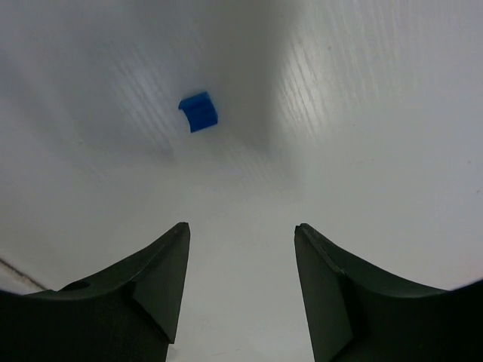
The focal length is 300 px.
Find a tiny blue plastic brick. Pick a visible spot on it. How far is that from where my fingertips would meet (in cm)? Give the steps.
Where the fingertips would meet: at (241, 227), depth ~ 14.9 cm
Tiny blue plastic brick: at (198, 108), depth ~ 15.7 cm
Ahead = object depth - fingertip depth = 15.7 - 14.9 = 0.8 cm
Right of the fingertips ~ -2.3 cm
Down from the fingertips ~ -6.2 cm
Distance = sqrt(ahead**2 + right**2 + down**2) = sqrt(0.8**2 + (-2.3)**2 + (-6.2)**2) = 6.7 cm
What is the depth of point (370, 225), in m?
0.221
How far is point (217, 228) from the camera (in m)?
0.214
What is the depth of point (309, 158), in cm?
18.2
